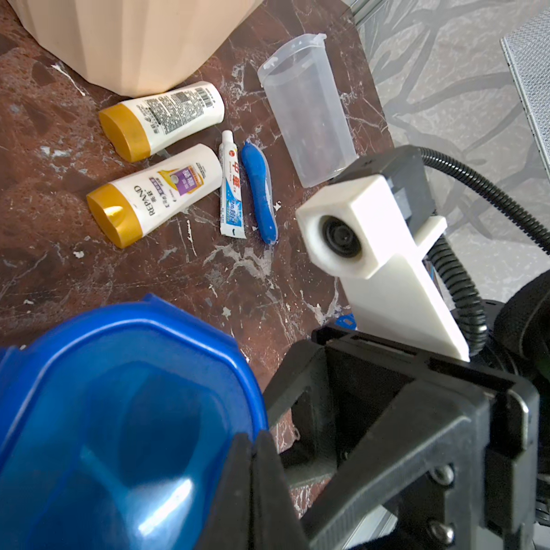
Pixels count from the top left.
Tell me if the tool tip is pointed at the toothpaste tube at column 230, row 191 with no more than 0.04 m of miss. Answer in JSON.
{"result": true}
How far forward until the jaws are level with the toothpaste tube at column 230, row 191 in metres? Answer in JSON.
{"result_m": 0.244}
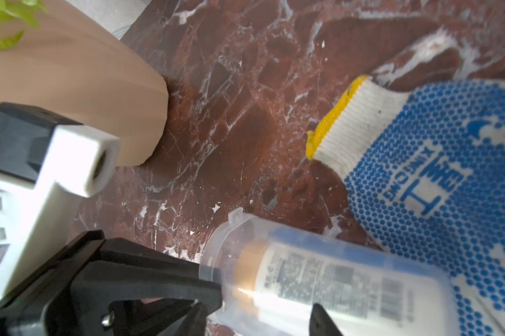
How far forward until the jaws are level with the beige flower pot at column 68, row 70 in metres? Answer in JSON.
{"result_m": 0.195}
